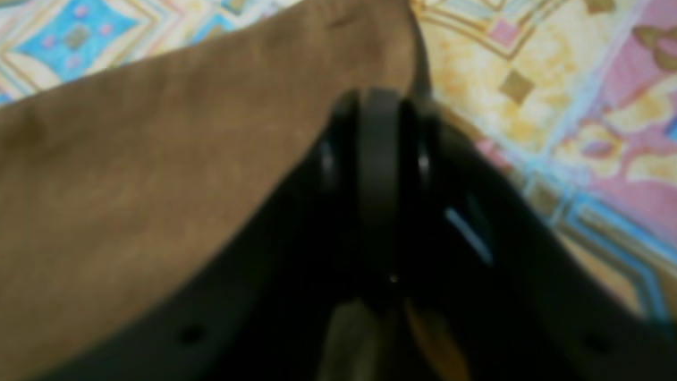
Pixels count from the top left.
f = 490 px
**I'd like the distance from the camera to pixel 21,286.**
13.8 centimeters

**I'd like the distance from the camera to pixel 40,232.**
14.1 centimeters

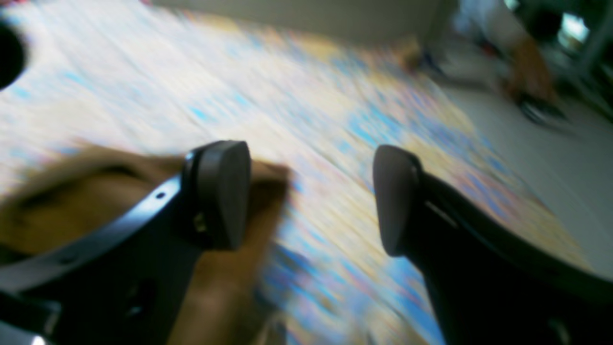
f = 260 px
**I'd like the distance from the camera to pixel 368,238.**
24.9 centimeters

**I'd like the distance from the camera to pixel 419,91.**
51.8 centimeters

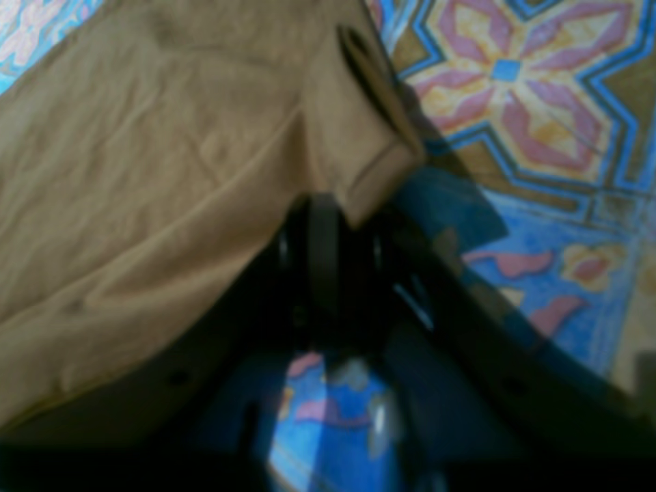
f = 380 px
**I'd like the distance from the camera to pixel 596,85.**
11.4 centimeters

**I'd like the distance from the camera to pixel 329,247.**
8.8 centimeters

